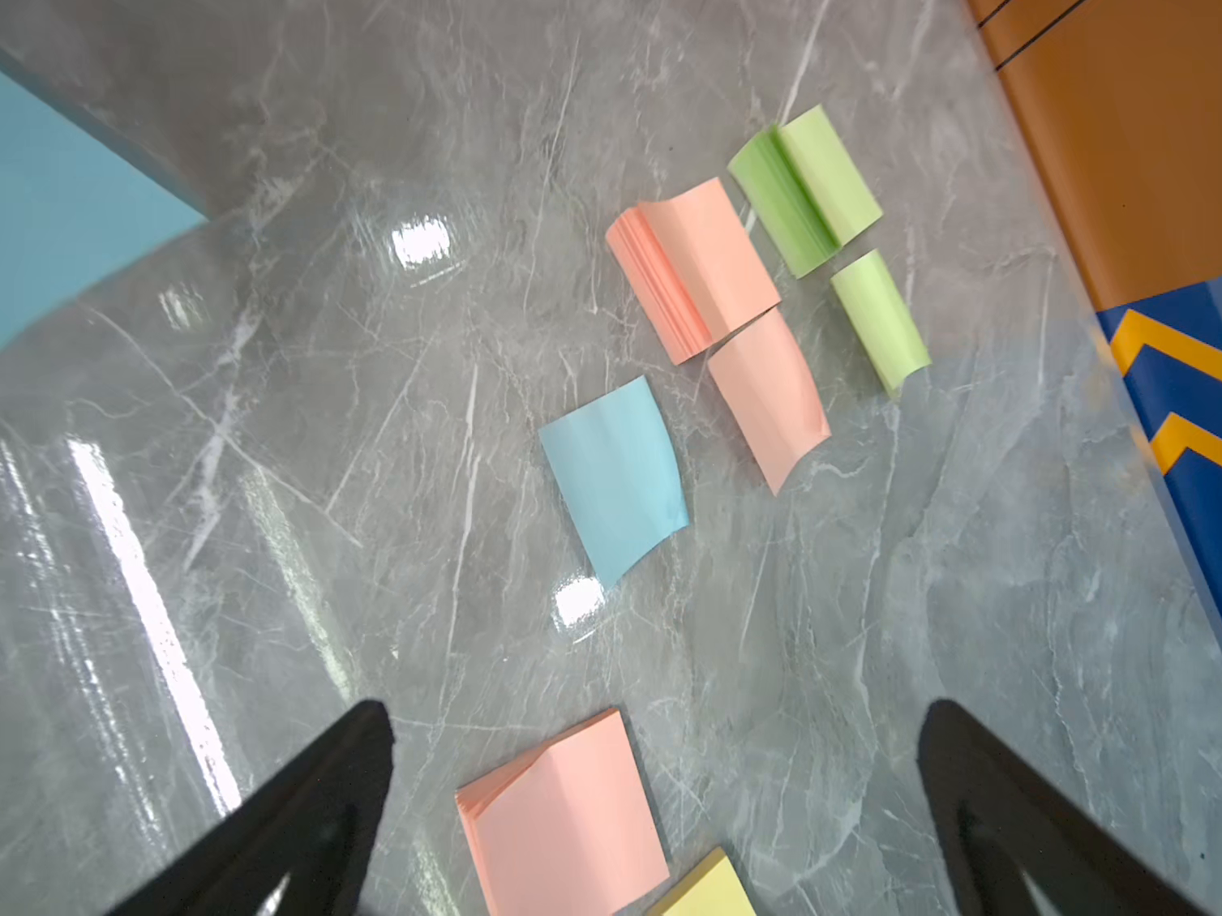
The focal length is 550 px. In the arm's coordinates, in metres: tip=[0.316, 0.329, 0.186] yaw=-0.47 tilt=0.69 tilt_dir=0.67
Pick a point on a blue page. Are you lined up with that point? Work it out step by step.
Blue page: pixel (618, 476)
Going straight down, the gripper lands at: (536, 589)
Gap right in the picture ≈ 0.037 m
Gap up in the picture ≈ 0.051 m
Picture right, in the arm's axes = (cos(yaw), sin(yaw)) = (cos(-0.47), sin(-0.47)) = (0.892, -0.453)
Picture up, in the arm's axes = (-sin(yaw), cos(yaw)) = (0.453, 0.892)
Move = gap right · picture right + gap up · picture up = 0.037 · (0.892, -0.453) + 0.051 · (0.453, 0.892) = (0.056, 0.029) m
Goal = tip + move = (0.316, 0.329) + (0.056, 0.029) = (0.372, 0.358) m
Distance to move = √(0.056² + 0.029²) = 0.063 m
Lined up (within 0.02 m)? 0.063 ≥ 0.02, so no
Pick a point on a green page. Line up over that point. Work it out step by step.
Green page: pixel (881, 322)
Going straight down, the gripper lands at: (536, 589)
Gap right in the picture ≈ 0.201 m
Gap up in the picture ≈ 0.145 m
Picture right, in the arm's axes = (cos(yaw), sin(yaw)) = (cos(-0.47), sin(-0.47)) = (0.892, -0.453)
Picture up, in the arm's axes = (-sin(yaw), cos(yaw)) = (0.453, 0.892)
Move = gap right · picture right + gap up · picture up = 0.201 · (0.892, -0.453) + 0.145 · (0.453, 0.892) = (0.245, 0.038) m
Goal = tip + move = (0.316, 0.329) + (0.245, 0.038) = (0.561, 0.367) m
Distance to move = √(0.245² + 0.038²) = 0.248 m
Lined up before moving (within 0.02 m)? 0.248 ≥ 0.02, so no
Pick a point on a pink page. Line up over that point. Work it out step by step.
Pink page: pixel (772, 399)
Going straight down, the gripper lands at: (536, 589)
Gap right in the picture ≈ 0.130 m
Gap up in the picture ≈ 0.096 m
Picture right, in the arm's axes = (cos(yaw), sin(yaw)) = (cos(-0.47), sin(-0.47)) = (0.892, -0.453)
Picture up, in the arm's axes = (-sin(yaw), cos(yaw)) = (0.453, 0.892)
Move = gap right · picture right + gap up · picture up = 0.130 · (0.892, -0.453) + 0.096 · (0.453, 0.892) = (0.159, 0.027) m
Goal = tip + move = (0.316, 0.329) + (0.159, 0.027) = (0.475, 0.356) m
Distance to move = √(0.159² + 0.027²) = 0.161 m
Lined up before moving (within 0.02 m)? 0.161 ≥ 0.02, so no
